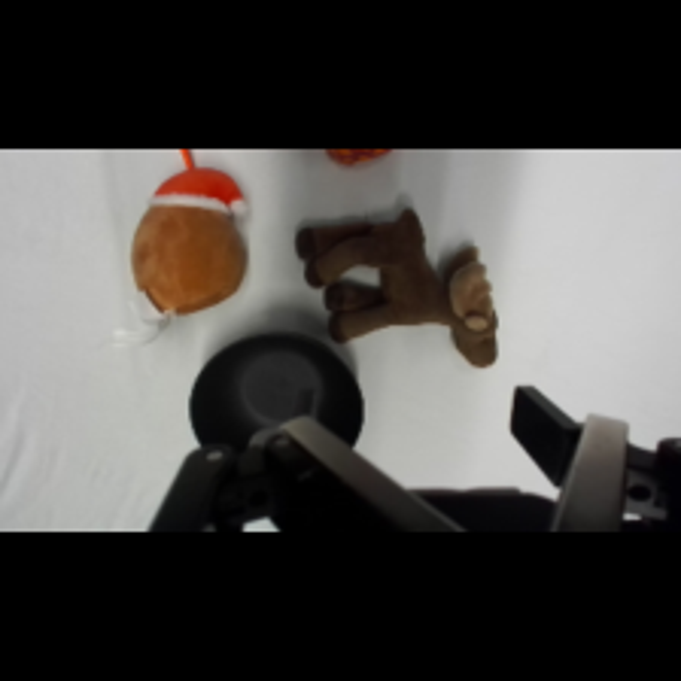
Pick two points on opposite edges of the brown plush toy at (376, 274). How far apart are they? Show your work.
Physical size ≈ 18.4 cm
Edge pixels: (304, 262), (489, 295)
Size in the image = sqrt((489 - 304)^2 + (295 - 262)^2) = 188 px
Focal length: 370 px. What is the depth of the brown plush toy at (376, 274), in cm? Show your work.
Distance from the camera = focal length * physical size / size in the image = 370 * 18.4 / 188 = 36.2 cm
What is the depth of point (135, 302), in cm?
31.7
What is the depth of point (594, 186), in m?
0.386
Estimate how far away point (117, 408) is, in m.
0.421
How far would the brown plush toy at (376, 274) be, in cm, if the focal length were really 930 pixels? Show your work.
Distance from the camera = focal length * physical size / size in the image = 930 * 18.4 / 188 = 91.0 cm
